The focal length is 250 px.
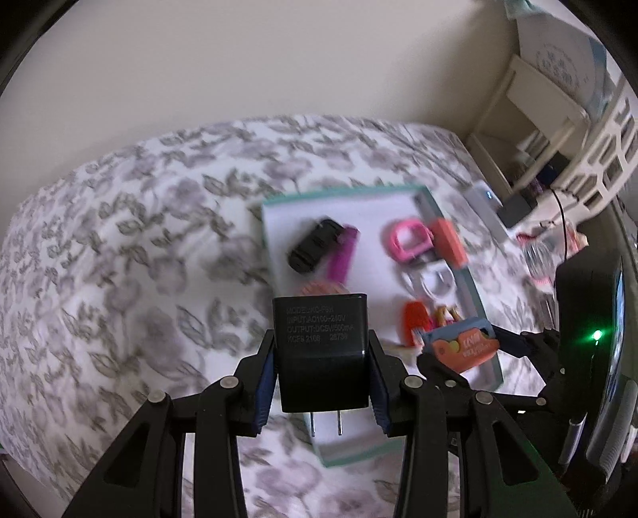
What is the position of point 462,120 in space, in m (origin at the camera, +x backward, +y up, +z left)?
(-0.447, 0.386, -0.363)

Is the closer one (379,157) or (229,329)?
(229,329)

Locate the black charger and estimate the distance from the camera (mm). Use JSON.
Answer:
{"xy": [321, 351], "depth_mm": 98}

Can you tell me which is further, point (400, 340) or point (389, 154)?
point (389, 154)

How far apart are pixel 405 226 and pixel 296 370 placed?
25.9cm

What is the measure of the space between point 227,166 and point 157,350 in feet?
0.893

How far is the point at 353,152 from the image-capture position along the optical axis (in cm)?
36.6

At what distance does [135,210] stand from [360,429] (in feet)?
1.365

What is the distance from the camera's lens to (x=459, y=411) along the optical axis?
0.064m

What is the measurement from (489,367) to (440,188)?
0.957ft

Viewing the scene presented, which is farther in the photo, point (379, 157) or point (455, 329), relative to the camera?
point (379, 157)

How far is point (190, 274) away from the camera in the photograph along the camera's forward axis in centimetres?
26.2

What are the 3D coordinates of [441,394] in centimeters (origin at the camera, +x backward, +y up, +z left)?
(-7.0, -4.2, -4.3)

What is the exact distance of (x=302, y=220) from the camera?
0.984 feet

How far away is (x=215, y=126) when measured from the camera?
371 millimetres

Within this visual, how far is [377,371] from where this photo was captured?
0.293 feet

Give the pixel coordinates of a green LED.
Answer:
(597, 335)

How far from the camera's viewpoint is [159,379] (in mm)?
210

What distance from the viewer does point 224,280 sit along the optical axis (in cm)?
26.4
